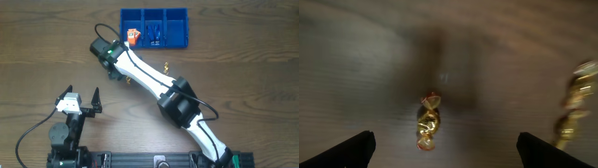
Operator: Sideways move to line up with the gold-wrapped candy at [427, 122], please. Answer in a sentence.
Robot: Compared with the fingertips, the gold-wrapped candy at [427, 122] sits off to the side by 2.0 cm to the left.
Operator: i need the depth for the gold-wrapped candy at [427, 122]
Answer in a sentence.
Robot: The gold-wrapped candy at [427, 122] appears at a camera distance of 14.7 cm.
